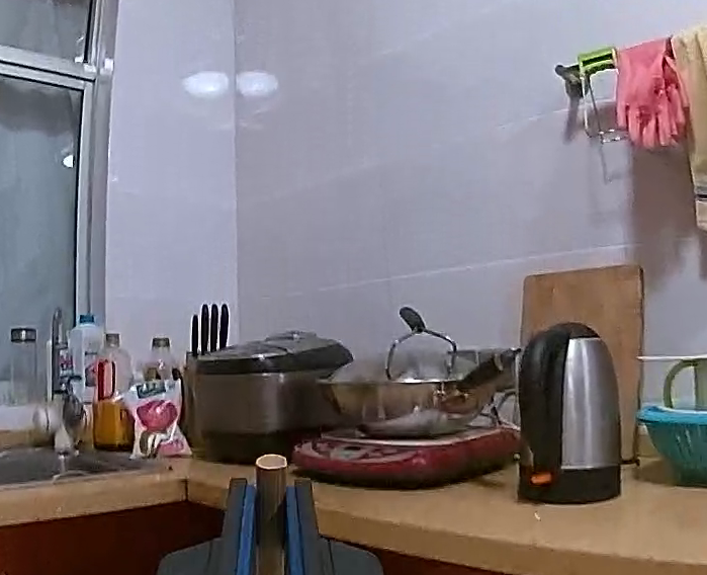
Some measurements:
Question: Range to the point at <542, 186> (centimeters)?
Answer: About 124.4 centimeters.

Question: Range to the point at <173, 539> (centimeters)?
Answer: About 100.3 centimeters.

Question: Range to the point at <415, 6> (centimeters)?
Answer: About 148.7 centimeters.

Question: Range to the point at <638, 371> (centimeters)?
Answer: About 102.2 centimeters.

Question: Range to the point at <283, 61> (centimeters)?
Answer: About 182.5 centimeters.

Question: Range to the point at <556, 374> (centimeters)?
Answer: About 76.0 centimeters.

